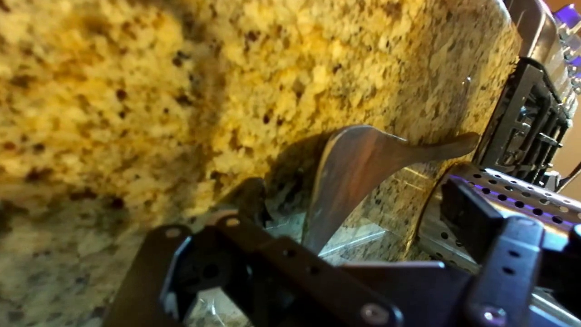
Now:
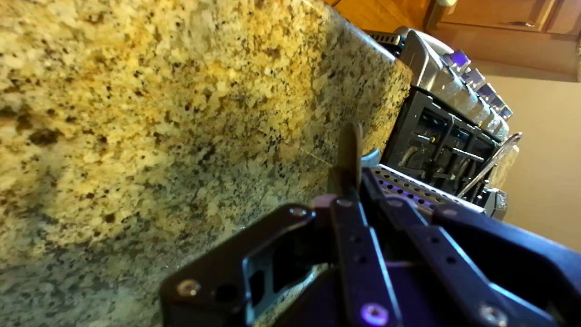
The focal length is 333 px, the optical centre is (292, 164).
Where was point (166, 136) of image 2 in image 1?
[232, 173]
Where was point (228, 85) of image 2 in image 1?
[329, 71]
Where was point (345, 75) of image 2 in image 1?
[464, 45]
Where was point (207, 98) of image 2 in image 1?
[297, 98]
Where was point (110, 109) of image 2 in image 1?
[127, 139]
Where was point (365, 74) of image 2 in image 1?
[483, 43]
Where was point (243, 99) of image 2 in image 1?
[346, 94]
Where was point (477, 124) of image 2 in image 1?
[562, 101]
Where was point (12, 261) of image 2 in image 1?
out of view
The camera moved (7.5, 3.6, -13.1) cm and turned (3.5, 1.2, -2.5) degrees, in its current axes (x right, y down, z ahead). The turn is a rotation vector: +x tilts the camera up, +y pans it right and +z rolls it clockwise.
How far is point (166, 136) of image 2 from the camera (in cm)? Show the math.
In image 1: (232, 173)
Lens distortion: small
Without the rotation = (232, 173) rotated by (-3.5, -1.2, 2.5) degrees = (224, 191)
Disparity in x = 224 - 166 = 58 px
Pixels from centre = 224 - 292 = -68 px
Depth = (focal length * move right - pixels from centre * move ahead) / disparity = (333 * 7.5 - (-68) * (-13.1)) / 58 = (2497.5 - 890.8) / 58 = 1606.7 / 58 = 27.7 cm
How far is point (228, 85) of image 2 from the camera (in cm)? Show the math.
In image 1: (329, 71)
Lens distortion: small
Without the rotation = (329, 71) rotated by (-3.5, -1.2, 2.5) degrees = (325, 94)
Disparity in x = 325 - 228 = 97 px
Pixels from centre = 325 - 292 = 33 px
Depth = (focal length * move right - pixels from centre * move ahead) / disparity = (333 * 7.5 - 33 * (-13.1)) / 97 = (2497.5 - (-432.3)) / 97 = 2929.8 / 97 = 30.2 cm
